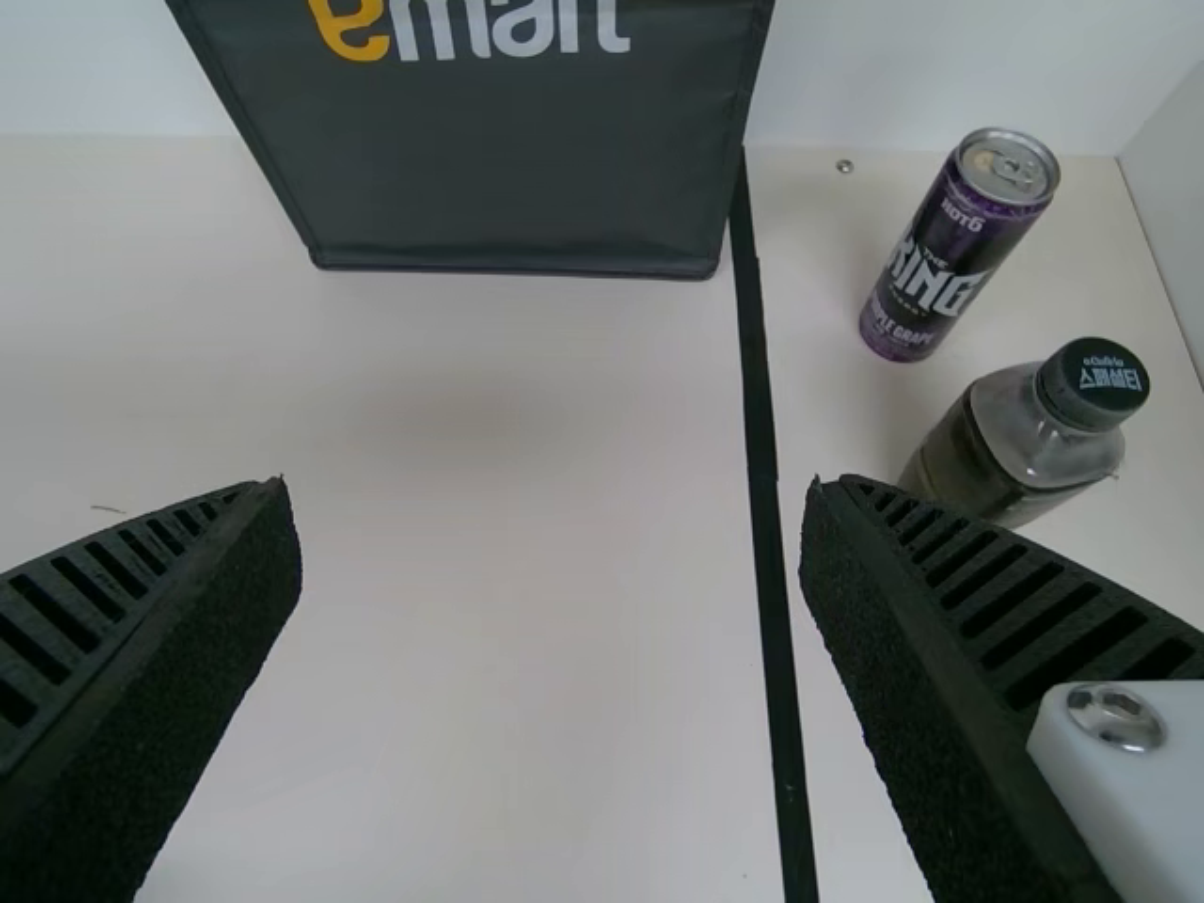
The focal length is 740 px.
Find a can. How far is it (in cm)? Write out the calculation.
Pixel: (949, 253)
Edge pixels: (871, 347), (1031, 138)
Apparent size = √((1031 − 871)² + (347 − 138)²) = 263 px
Real size ≈ 15.4 cm
Depth = focal length × real size / apparent size = 740 × 15.4 / 263 = 43.3 cm
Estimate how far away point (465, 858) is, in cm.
37.7
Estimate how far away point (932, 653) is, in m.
0.08
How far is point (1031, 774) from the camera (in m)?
0.06
